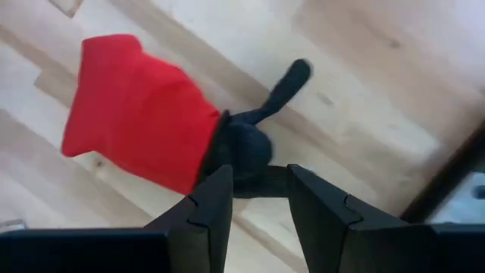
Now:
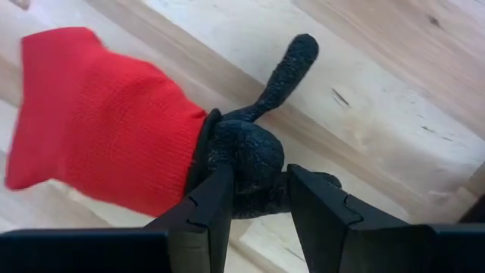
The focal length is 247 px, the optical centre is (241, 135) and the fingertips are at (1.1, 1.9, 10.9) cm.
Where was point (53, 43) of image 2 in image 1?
[108, 46]
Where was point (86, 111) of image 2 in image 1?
[130, 103]
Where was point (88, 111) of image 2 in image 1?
[131, 104]
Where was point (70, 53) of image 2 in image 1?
[122, 54]
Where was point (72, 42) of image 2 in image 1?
[123, 46]
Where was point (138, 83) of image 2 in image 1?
[170, 85]
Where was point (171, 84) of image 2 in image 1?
[194, 87]
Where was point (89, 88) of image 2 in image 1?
[133, 86]
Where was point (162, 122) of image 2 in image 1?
[186, 117]
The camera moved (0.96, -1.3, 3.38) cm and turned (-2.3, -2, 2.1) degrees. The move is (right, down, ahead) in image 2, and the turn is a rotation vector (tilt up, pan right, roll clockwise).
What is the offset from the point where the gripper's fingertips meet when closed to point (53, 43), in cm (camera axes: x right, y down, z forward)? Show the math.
Match in image 1: (108, 46)
Lens distortion: small
Without the rotation = (108, 46) rotated by (2.3, 2, -2.1) degrees = (114, 41)
Parallax in x = 114 - 53 = 61 px
Pixels from centre = 114 - 241 = -127 px
Depth = (focal length * move right - pixels from centre * move ahead) / parallax = (247 * 0.96 - (-127) * 3.38) / 61 = (237.12 - (-429.26)) / 61 = 666.38 / 61 = 10.9 cm
Right of the camera = (x - centre x) * depth / focal length = (53 - 241) * 10.9 / 247 = -8.3 cm
Down from the camera = (y - centre y) * depth / focal length = (43 - 135) * 10.9 / 247 = -4.1 cm
From the fingertips = (right, down, depth) - fingertips = (-8.3, -4.1, 10.9) - (1.1, 1.9, 10.9) = (-9.4, -6.0, 0.0) cm
Between the fingers? no
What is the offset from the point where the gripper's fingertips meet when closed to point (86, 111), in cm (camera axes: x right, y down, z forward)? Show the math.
Match in image 1: (130, 103)
Lens distortion: small
Without the rotation = (130, 103) rotated by (2.3, 2, -2.1) degrees = (138, 97)
Parallax in x = 138 - 86 = 52 px
Pixels from centre = 138 - 241 = -103 px
Depth = (focal length * move right - pixels from centre * move ahead) / parallax = (247 * 0.96 - (-103) * 3.38) / 52 = (237.12 - (-348.14)) / 52 = 585.26 / 52 = 11.3 cm
Right of the camera = (x - centre x) * depth / focal length = (86 - 241) * 11.3 / 247 = -7.1 cm
Down from the camera = (y - centre y) * depth / focal length = (111 - 135) * 11.3 / 247 = -1.1 cm
From the fingertips = (right, down, depth) - fingertips = (-7.1, -1.1, 11.3) - (1.1, 1.9, 10.9) = (-8.2, -3.0, 0.4) cm
Between the fingers? no
